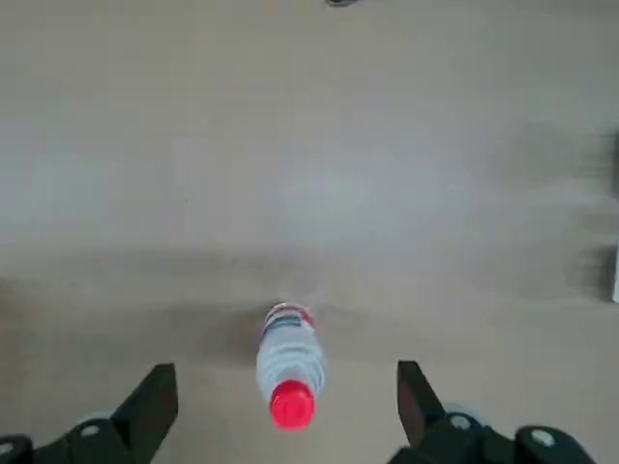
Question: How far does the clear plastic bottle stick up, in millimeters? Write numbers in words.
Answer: one hundred ninety-seven millimetres

